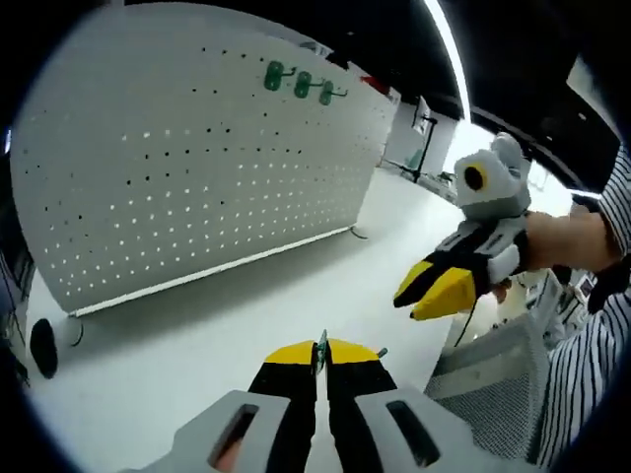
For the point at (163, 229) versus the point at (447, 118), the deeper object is the point at (447, 118).
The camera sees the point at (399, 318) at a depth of 343 millimetres.
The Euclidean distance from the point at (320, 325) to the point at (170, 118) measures 340 millimetres.
